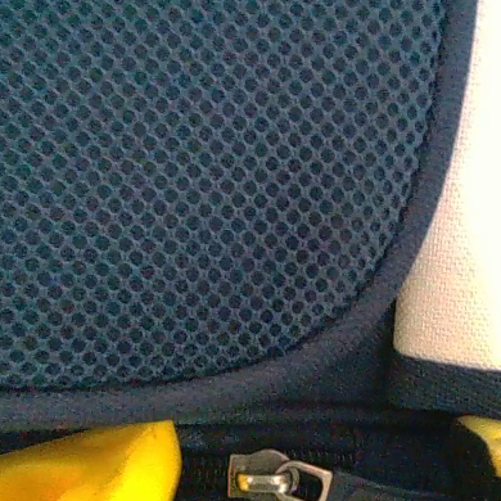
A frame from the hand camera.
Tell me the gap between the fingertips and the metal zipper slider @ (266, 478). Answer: Distance is 10 mm.
